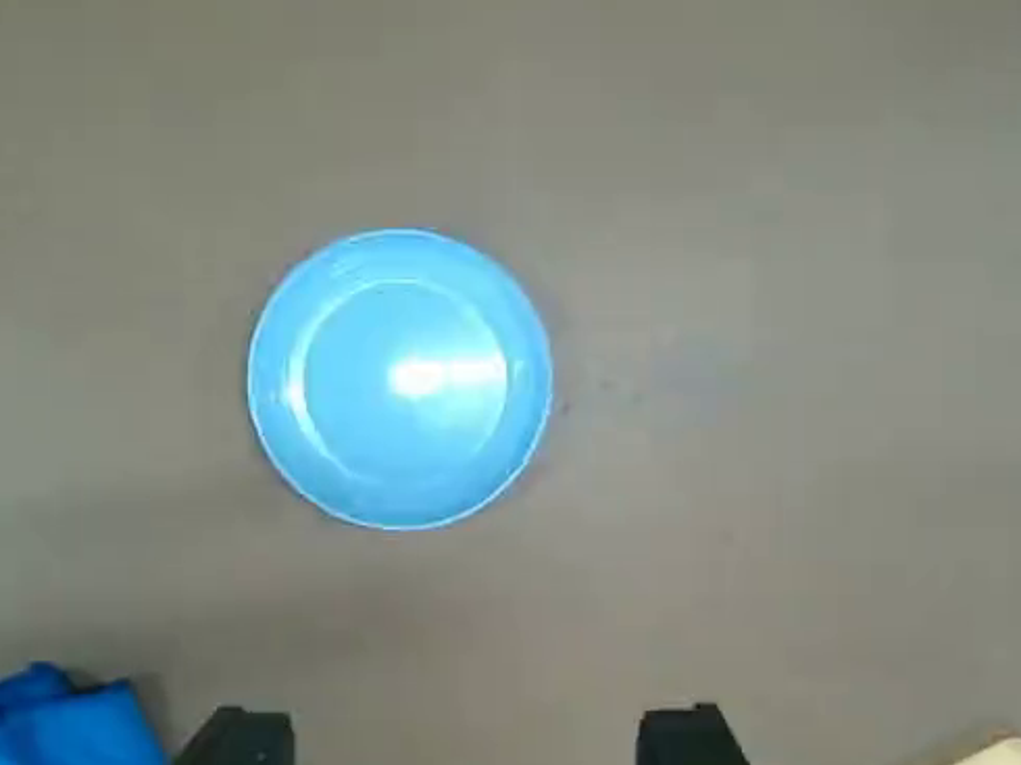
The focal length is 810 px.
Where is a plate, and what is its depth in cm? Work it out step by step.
Pixel: (399, 355)
Opposite edges: (248, 379), (551, 379)
Apparent size = 551 - 248 = 303 px
Actual size: about 19.7 cm
Depth = focal length * actual size / apparent size = 810 * 19.7 / 303 = 52.7 cm
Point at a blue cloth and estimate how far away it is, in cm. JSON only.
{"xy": [65, 757], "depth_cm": 51.6}
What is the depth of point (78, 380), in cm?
52.8
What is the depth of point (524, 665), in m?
0.575
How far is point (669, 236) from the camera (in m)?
0.563
